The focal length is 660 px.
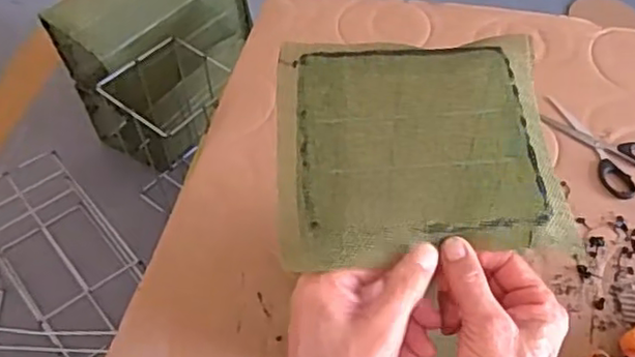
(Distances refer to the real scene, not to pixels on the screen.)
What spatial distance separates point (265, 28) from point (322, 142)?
0.48 metres

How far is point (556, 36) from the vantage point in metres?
0.80

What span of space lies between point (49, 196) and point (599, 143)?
30.27 inches

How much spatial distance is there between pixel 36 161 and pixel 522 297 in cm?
83.8

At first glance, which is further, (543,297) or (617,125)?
(617,125)

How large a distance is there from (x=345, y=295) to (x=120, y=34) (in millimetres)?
719

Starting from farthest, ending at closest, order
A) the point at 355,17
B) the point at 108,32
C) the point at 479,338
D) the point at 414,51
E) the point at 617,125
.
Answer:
1. the point at 108,32
2. the point at 355,17
3. the point at 617,125
4. the point at 414,51
5. the point at 479,338

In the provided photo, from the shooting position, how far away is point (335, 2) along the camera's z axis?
0.87 metres

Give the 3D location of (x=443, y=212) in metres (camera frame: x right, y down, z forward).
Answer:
(0.073, 0.020, 0.374)

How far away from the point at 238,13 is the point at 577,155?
594mm

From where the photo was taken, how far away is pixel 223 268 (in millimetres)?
636

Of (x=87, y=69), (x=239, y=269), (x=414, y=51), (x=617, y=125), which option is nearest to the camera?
(x=414, y=51)

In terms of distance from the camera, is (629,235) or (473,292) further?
(629,235)

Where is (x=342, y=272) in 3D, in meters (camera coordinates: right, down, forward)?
(0.014, 0.051, 0.358)

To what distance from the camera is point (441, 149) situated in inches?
15.72

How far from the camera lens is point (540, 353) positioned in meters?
0.34

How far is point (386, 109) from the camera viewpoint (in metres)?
0.42

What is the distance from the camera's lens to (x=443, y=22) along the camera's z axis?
833mm

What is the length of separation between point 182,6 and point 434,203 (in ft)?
2.26

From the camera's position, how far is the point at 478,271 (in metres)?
0.36

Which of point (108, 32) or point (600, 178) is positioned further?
point (108, 32)

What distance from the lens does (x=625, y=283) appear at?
605 mm

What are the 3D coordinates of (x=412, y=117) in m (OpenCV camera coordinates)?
(0.061, -0.039, 0.414)
